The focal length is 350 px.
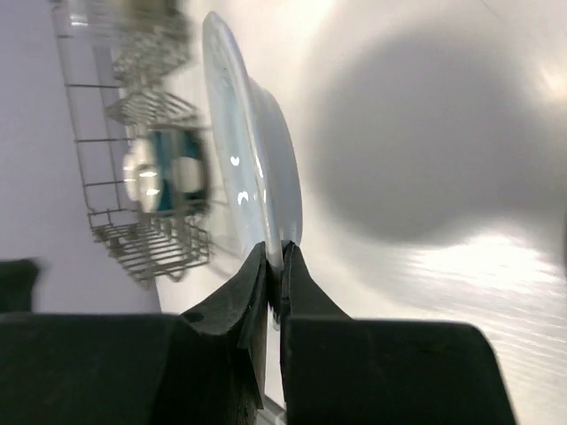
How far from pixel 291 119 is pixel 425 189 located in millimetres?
122

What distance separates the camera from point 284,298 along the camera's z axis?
0.088m

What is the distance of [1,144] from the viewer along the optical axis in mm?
634

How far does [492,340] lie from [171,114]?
0.448 meters

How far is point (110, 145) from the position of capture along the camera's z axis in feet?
2.410

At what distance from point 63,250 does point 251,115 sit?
715mm

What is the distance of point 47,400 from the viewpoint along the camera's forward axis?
0.029 metres

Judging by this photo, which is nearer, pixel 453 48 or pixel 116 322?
pixel 116 322

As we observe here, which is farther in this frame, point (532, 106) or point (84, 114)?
point (84, 114)

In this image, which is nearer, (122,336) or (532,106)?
(122,336)

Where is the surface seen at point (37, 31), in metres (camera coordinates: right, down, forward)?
(-0.494, -0.350, 0.673)

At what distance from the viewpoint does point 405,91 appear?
0.588 ft

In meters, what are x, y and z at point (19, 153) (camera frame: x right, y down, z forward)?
(-0.511, -0.107, 0.648)

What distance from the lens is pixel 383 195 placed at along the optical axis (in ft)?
0.664

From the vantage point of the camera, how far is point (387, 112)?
19.1 cm

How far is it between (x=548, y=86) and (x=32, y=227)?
0.791 metres

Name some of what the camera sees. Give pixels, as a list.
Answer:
- plate (252, 169)

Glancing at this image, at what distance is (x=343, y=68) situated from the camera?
212mm
